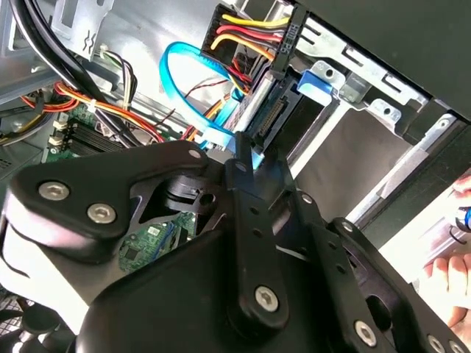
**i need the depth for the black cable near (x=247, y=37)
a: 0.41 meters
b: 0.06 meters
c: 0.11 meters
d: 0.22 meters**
c

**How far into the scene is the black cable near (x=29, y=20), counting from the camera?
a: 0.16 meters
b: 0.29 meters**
a

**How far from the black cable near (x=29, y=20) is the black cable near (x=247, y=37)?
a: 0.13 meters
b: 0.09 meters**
a

